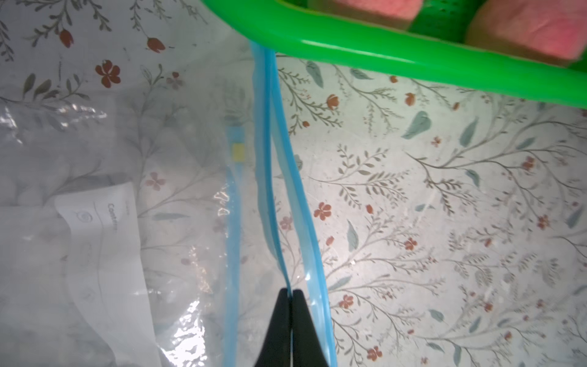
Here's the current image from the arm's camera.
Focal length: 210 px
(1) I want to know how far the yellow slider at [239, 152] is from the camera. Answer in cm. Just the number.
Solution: 17.5
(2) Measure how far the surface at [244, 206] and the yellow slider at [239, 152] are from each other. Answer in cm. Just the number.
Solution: 4.5
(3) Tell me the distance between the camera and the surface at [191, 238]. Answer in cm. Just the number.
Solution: 17.8
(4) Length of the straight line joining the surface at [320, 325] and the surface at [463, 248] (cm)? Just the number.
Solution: 17.9
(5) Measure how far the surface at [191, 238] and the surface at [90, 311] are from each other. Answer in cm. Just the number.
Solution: 9.9
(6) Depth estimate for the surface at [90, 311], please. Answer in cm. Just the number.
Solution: 17.2
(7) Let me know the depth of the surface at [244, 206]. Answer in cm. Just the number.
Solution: 18.2
